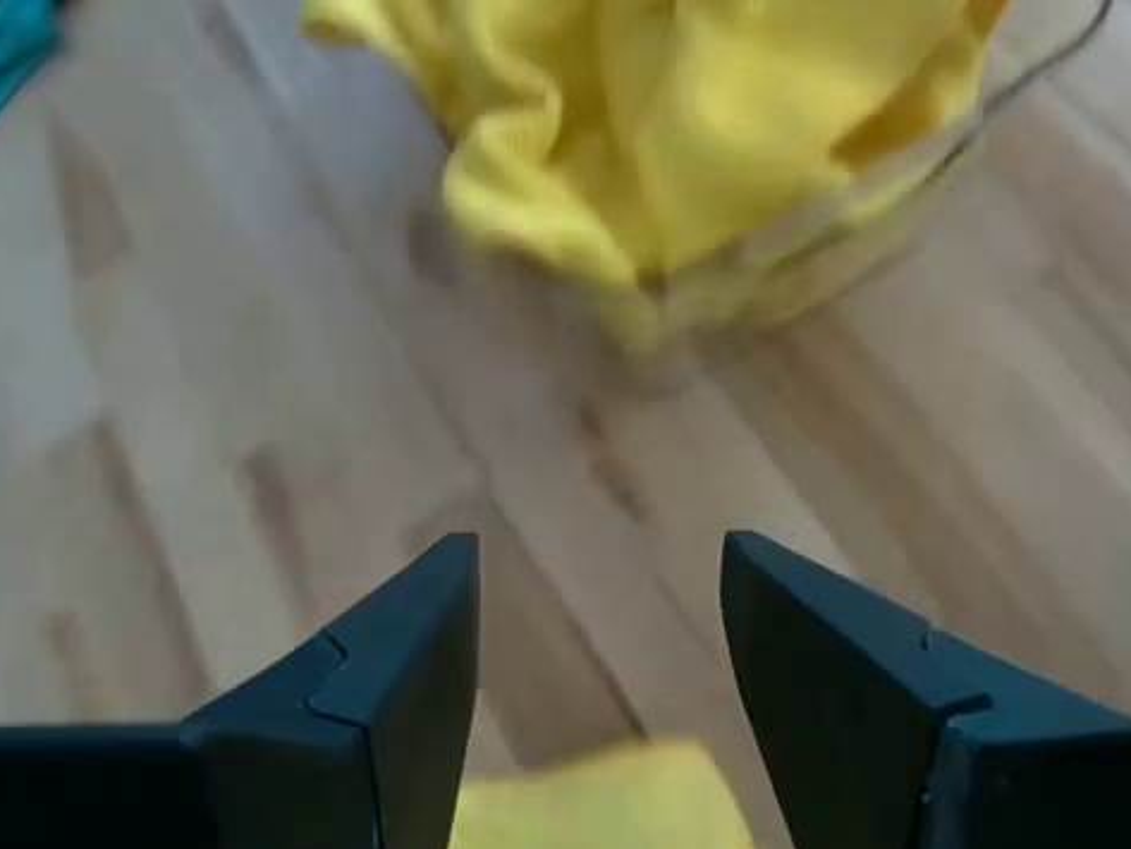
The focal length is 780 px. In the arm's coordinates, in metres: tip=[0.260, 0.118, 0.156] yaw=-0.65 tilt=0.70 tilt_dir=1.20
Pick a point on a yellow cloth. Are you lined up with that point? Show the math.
Yellow cloth: at (637, 804)
Spot straight below the gripper: (680, 634)
Offset right in the image ≈ -0.015 m
Offset up in the image ≈ -0.053 m
Image right, in the arm's axes = (cos(yaw), sin(yaw)) = (cos(-0.65), sin(-0.65)) = (0.796, -0.605)
Image up, in the arm's axes = (-sin(yaw), cos(yaw)) = (0.605, 0.796)
Move = offset right * image right + offset up * image up = -0.015 * (0.796, -0.605) + (-0.053) * (0.605, 0.796) = (-0.044, -0.033) m
New position = tip + move = (0.260, 0.118) + (-0.044, -0.033) = (0.216, 0.085) m
Length of the move = sqrt((-0.044)^2 + (-0.033)^2) = 0.055 m
Lined up (within 0.02 m)? 0.055 >= 0.02, so no
